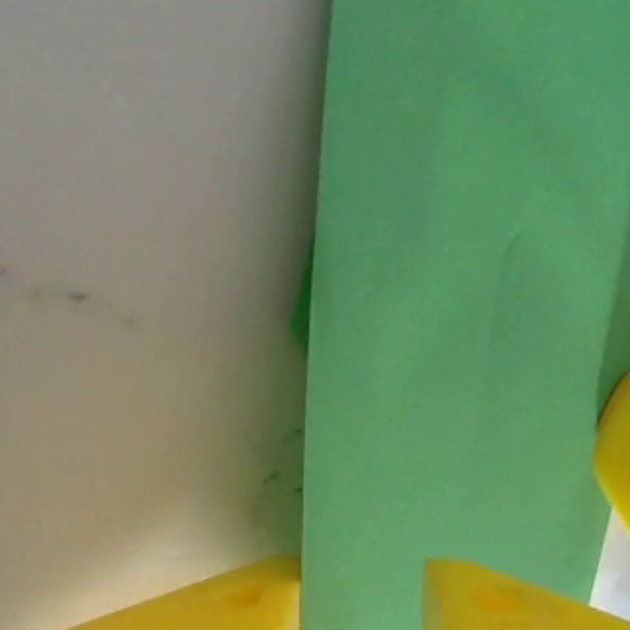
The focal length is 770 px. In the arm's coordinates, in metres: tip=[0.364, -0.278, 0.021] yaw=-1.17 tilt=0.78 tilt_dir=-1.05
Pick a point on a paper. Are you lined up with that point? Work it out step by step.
Paper: pixel (482, 245)
Going straight down, the gripper lands at: (328, 567)
Error right in the picture ~ 0.027 m
Error up in the picture ~ 0.038 m
Picture right, in the arm's axes = (cos(yaw), sin(yaw)) = (cos(-1.17), sin(-1.17)) = (0.390, -0.921)
Picture up, in the arm's axes = (-sin(yaw), cos(yaw)) = (0.921, 0.390)
Move = error right * picture right + error up * picture up = 0.027 * (0.390, -0.921) + 0.038 * (0.921, 0.390) = (0.046, -0.010) m
Target = tip + move = (0.364, -0.278) + (0.046, -0.010) = (0.410, -0.288) m
Length of the move = sqrt(0.046**2 + (-0.010)**2) = 0.047 m
Lined up (within 0.02 m)? 0.047 >= 0.02, so no
